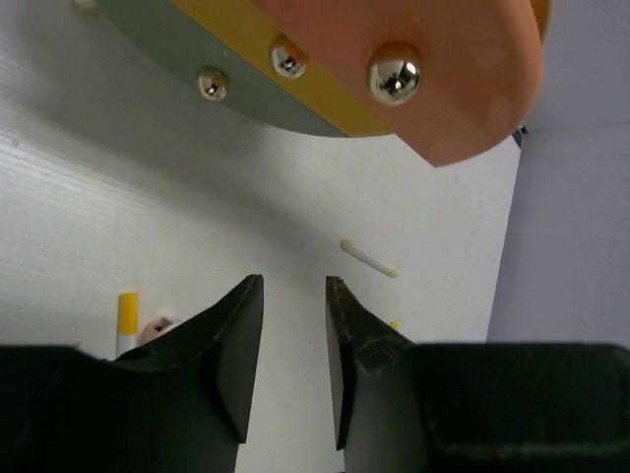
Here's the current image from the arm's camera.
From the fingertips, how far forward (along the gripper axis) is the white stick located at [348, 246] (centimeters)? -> About 20.8 centimeters.
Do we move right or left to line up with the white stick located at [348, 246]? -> Right.
